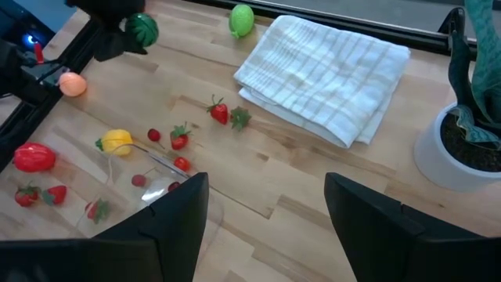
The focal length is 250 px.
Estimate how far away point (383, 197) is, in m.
0.081
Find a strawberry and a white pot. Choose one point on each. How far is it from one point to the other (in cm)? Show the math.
Strawberry: pixel (55, 194), depth: about 46.3 cm
White pot: pixel (455, 176), depth: about 29.9 cm
Offset in the image plane: about 60.7 cm
Depth offset = 46.3 - 29.9 = 16.4 cm
Straight-line distance = sqrt(offset in the image plane^2 + depth offset^2) = sqrt(60.7^2 + 16.4^2) = 62.9 cm
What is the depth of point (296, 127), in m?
0.422
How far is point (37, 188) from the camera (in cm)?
50.2
